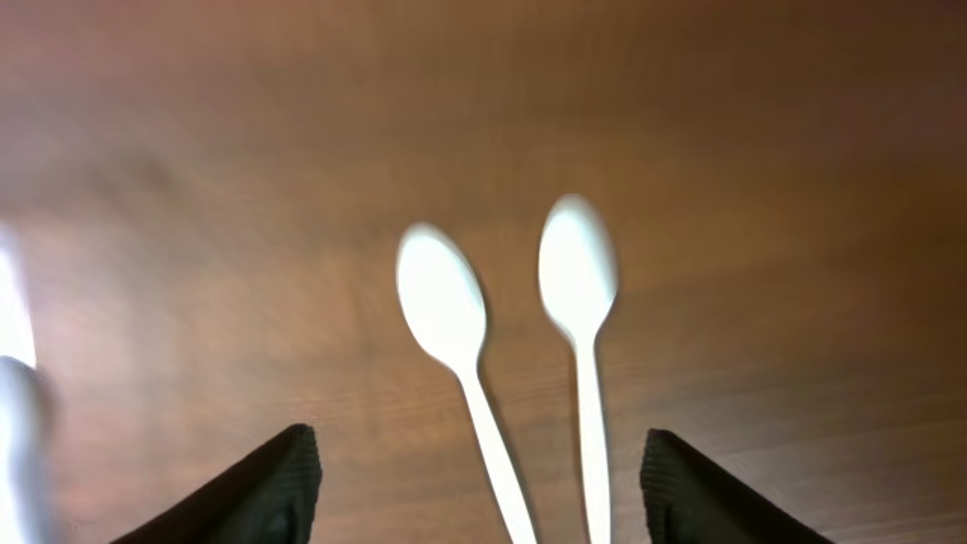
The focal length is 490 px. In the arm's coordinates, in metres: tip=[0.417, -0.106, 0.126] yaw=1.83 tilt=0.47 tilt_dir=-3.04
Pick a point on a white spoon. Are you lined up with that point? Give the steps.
White spoon: at (441, 299)
Spot straight below the gripper: (456, 357)
Gap right in the picture ~ -0.008 m
Gap up in the picture ~ 0.026 m
Picture right, in the arm's axes = (cos(yaw), sin(yaw)) = (cos(1.83), sin(1.83)) = (-0.256, 0.967)
Picture up, in the arm's axes = (-sin(yaw), cos(yaw)) = (-0.967, -0.256)
Move = gap right * picture right + gap up * picture up = -0.008 * (-0.256, 0.967) + 0.026 * (-0.967, -0.256) = (-0.023, -0.014) m
Target = tip + move = (0.417, -0.106) + (-0.023, -0.014) = (0.394, -0.120) m
Length of the move = sqrt((-0.023)**2 + (-0.014)**2) = 0.027 m
Lined up (within 0.02 m)? 0.027 >= 0.02, so no
